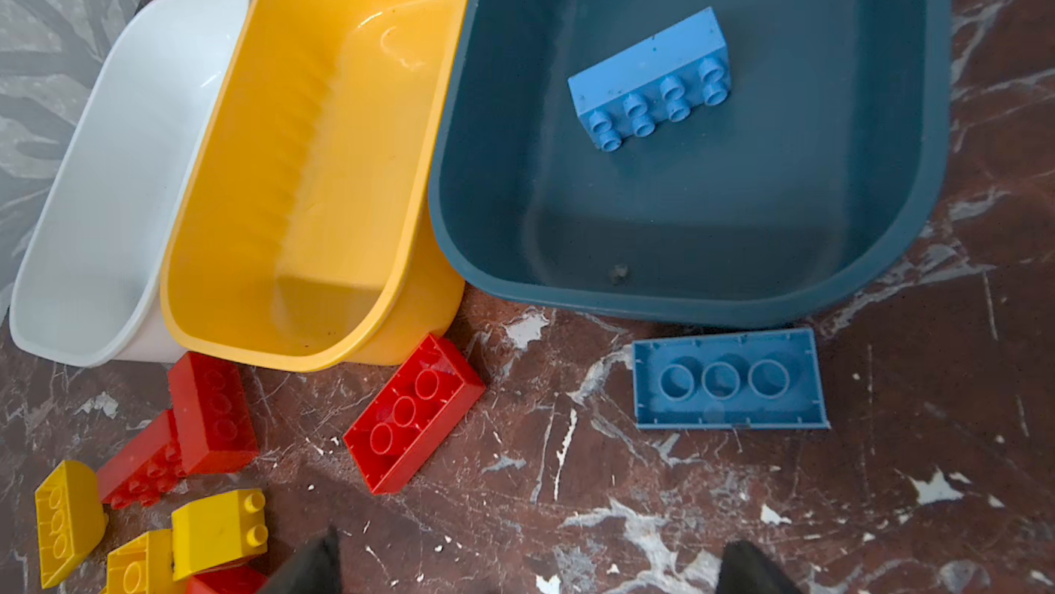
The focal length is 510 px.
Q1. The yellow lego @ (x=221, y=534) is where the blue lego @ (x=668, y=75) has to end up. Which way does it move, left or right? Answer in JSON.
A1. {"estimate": "left"}

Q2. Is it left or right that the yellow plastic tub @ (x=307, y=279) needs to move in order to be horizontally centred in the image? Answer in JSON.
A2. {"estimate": "right"}

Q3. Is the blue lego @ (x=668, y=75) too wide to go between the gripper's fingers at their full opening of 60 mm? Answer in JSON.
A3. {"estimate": false}

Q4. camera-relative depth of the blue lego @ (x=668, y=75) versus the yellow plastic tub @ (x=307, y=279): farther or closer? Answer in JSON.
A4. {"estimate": "closer"}

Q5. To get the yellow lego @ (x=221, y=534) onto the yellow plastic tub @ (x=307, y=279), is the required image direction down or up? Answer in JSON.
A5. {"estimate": "up"}

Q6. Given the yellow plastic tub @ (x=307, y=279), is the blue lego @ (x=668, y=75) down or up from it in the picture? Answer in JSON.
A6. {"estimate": "up"}

